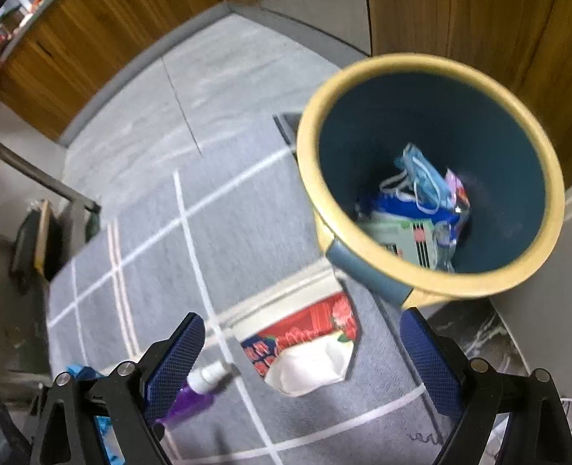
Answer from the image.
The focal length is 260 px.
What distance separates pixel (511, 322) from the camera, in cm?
About 28.5cm.
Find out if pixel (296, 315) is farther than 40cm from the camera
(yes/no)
No.
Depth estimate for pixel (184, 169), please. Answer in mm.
Roughly 288mm.
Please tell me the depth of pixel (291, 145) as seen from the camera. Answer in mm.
It's 250mm away.
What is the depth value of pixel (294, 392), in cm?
The camera is 16.7cm from pixel (294, 392).
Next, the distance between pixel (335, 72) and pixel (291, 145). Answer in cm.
Approximately 51.5cm.
